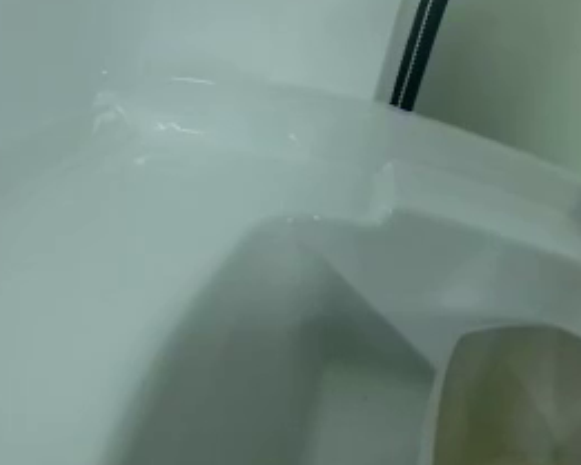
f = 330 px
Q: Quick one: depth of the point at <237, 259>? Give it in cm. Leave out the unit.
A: 17.9
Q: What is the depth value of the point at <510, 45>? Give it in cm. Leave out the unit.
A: 34.8
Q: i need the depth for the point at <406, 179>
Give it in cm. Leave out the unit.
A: 24.7
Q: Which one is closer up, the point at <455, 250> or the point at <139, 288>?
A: point at <139, 288>
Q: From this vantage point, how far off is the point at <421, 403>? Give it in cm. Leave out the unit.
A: 20.6
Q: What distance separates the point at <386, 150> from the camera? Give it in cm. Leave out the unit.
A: 28.2
